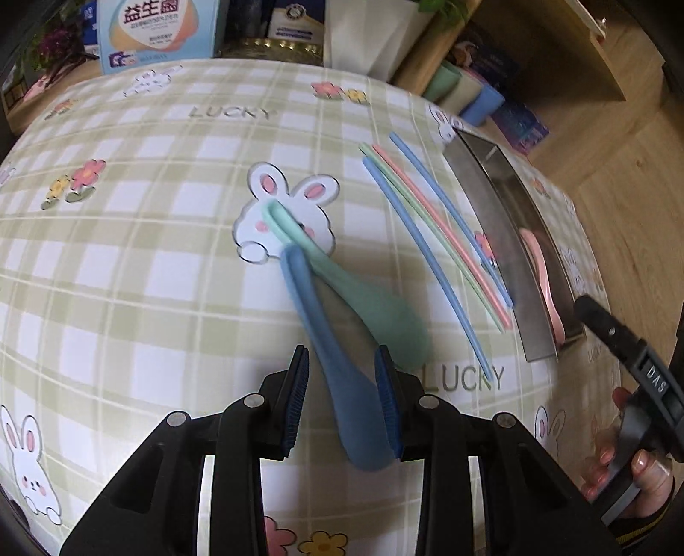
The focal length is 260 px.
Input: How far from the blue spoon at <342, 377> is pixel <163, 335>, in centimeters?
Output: 10.8
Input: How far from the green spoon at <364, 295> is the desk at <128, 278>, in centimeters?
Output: 15.7
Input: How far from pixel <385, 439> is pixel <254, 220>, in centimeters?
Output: 16.5
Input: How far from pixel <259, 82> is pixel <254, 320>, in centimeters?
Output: 30.0
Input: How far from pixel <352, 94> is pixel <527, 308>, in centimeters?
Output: 33.6
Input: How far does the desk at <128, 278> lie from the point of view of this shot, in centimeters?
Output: 12.9
